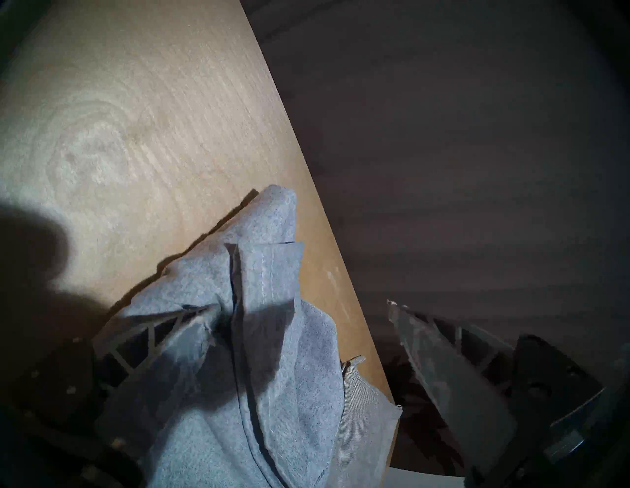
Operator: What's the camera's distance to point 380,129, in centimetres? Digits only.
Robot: 69.0
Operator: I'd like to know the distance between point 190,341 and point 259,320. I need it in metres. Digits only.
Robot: 0.043
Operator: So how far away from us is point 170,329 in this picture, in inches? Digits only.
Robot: 3.2
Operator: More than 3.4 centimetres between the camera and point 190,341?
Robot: yes
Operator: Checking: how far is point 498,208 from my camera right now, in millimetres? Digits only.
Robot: 684
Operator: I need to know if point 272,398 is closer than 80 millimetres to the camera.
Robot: no
